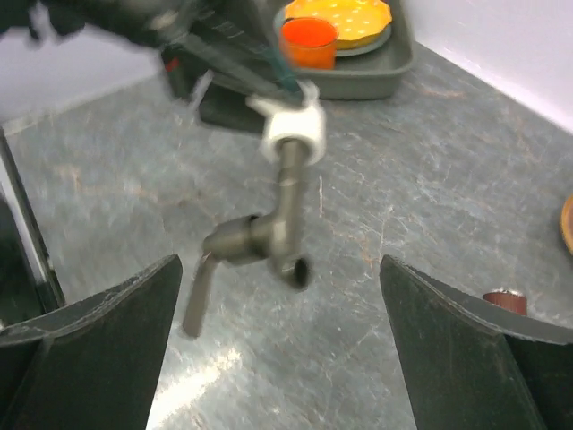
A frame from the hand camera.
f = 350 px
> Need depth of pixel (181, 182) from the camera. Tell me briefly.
Somewhere near 458 mm.
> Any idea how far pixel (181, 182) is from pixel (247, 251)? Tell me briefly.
Estimated: 292 mm.
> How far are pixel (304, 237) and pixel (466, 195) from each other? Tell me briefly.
~224 mm
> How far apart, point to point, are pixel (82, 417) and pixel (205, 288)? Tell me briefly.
~126 mm
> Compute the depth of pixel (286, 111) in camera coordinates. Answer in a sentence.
Its depth is about 219 mm.
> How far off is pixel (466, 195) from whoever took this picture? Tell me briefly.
454 mm from the camera.
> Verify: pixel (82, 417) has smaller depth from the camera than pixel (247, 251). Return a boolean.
True
